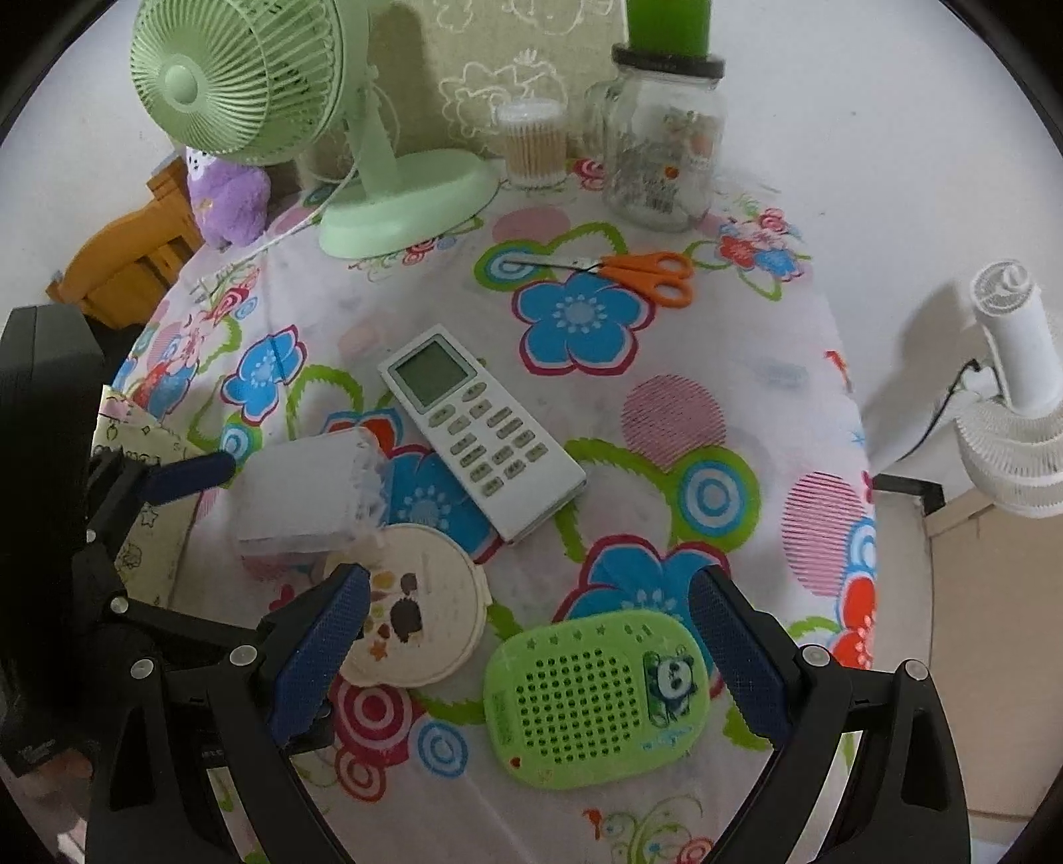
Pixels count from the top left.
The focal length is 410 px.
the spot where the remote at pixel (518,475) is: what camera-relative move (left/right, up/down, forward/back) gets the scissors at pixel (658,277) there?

Left 3.5 inches, down 4.8 inches, back 2.6 inches.

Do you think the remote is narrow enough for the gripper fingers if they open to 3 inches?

Yes.

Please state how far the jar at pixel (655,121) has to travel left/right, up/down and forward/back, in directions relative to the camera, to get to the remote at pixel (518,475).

Left 3.2 inches, down 8.3 inches, back 0.3 inches.

